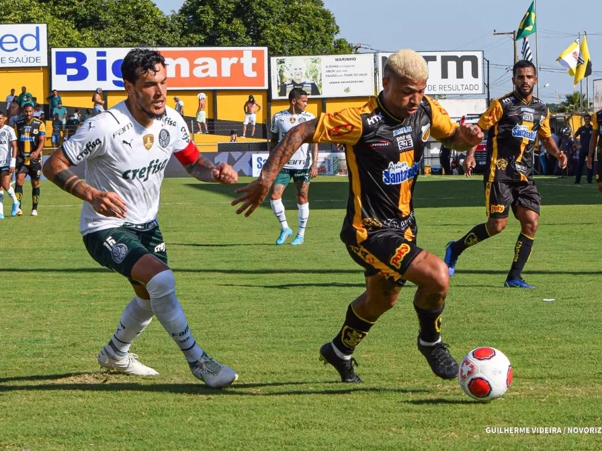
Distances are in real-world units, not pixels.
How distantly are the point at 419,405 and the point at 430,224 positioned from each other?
1305cm

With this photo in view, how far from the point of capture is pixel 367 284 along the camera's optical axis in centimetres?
593

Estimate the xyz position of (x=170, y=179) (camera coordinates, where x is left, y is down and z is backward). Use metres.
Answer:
(5.22, -1.84, -39.47)

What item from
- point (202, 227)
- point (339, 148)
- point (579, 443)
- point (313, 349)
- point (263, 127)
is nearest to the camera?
point (579, 443)

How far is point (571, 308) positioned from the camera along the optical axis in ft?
28.6

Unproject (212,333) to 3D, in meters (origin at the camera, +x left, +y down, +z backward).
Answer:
(0.70, 0.86, -7.78)

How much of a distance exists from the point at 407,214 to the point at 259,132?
47.7m

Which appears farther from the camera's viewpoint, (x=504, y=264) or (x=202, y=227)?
(x=202, y=227)

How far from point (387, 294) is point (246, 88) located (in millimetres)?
46856

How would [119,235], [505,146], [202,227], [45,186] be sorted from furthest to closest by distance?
[45,186]
[202,227]
[505,146]
[119,235]

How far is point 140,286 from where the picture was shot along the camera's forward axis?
613 centimetres

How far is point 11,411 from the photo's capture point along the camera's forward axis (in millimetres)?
5389

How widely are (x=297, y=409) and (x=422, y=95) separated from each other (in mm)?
1947

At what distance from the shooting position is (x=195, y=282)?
11.0 metres

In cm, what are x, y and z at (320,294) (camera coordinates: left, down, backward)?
(-20, 69, -985)

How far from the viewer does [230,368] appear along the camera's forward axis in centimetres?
591

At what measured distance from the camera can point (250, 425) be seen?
16.4ft

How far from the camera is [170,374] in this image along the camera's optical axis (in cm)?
635

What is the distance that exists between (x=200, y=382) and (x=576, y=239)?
406 inches

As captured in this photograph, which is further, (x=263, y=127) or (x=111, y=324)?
(x=263, y=127)

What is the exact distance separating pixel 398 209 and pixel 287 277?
559 centimetres

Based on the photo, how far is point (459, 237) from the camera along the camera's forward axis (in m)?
15.7

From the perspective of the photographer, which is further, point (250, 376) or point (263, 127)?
point (263, 127)
